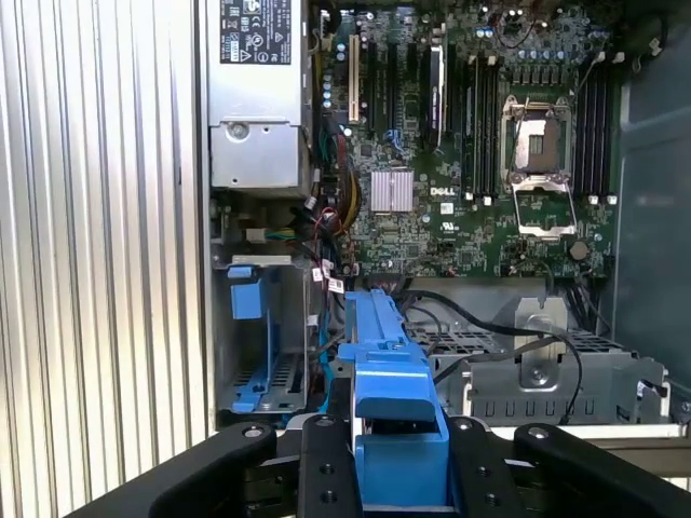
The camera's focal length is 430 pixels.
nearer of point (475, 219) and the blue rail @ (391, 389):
the blue rail @ (391, 389)
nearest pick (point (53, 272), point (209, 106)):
point (209, 106)
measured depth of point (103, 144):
49 cm
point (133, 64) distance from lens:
48 cm
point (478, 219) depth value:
47 cm
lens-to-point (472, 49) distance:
45 cm
